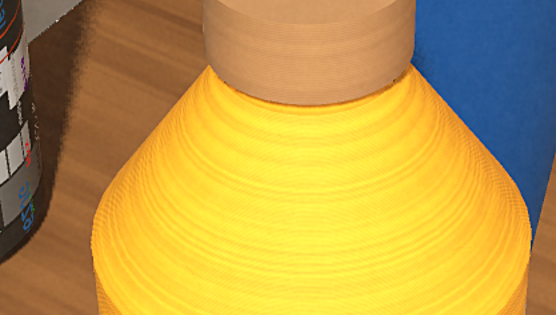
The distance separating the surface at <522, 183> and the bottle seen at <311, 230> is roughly 14.3 cm.
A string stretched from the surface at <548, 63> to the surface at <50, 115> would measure 16.8 cm.
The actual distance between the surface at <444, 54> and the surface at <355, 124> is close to 10.1 cm.
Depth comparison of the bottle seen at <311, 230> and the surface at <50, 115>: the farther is the surface at <50, 115>.
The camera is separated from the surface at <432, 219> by 24.5 cm.
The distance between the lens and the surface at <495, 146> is 35.9 cm.
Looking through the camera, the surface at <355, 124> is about 24.0 cm away.
